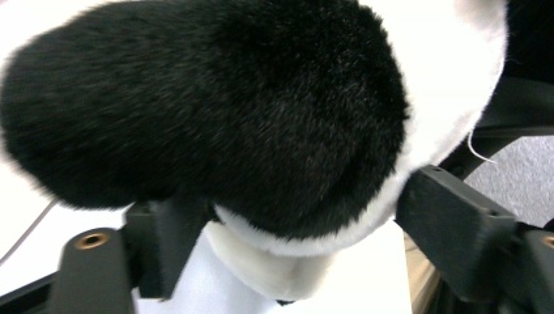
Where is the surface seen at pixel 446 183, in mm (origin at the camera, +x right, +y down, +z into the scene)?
(46, 7, 77)

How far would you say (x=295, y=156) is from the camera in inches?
2.66

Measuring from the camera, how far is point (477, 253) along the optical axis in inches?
2.61

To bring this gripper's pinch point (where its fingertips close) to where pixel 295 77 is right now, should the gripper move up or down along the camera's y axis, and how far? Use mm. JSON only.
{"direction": "up", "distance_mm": 26}

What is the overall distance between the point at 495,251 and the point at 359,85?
5.0 cm

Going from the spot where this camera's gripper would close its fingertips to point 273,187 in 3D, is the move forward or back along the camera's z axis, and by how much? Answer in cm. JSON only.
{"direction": "back", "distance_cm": 4.4}

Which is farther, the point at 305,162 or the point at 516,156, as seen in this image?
the point at 516,156

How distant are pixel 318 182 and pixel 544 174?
166.9 centimetres

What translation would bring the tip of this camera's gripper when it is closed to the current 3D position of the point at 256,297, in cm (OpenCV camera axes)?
(-2.5, 9.8, 10.0)

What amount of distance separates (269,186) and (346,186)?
2.3 cm

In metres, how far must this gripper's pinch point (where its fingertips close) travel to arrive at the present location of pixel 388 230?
0.182

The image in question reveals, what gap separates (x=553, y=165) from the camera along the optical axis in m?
1.289

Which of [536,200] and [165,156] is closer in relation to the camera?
[165,156]

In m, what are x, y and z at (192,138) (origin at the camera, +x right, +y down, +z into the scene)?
(-0.019, -0.004, 0.062)

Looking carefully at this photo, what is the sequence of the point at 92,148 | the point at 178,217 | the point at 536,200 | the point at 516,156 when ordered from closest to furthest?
the point at 92,148 < the point at 178,217 < the point at 536,200 < the point at 516,156

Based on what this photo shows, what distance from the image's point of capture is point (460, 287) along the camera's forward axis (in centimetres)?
7.1

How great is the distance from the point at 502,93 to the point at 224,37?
0.410 meters

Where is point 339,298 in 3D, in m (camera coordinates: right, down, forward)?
(0.049, 0.111, 0.222)

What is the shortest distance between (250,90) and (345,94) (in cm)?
2.3

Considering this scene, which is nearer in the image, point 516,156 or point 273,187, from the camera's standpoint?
point 273,187

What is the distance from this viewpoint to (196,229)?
97mm

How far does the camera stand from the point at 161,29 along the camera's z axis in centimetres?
6.2

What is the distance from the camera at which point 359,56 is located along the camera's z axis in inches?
2.69

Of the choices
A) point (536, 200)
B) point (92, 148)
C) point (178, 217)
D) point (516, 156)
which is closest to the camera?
point (92, 148)

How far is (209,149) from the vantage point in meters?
0.064

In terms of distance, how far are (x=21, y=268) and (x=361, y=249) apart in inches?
10.22

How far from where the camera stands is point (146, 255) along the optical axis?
6.7cm
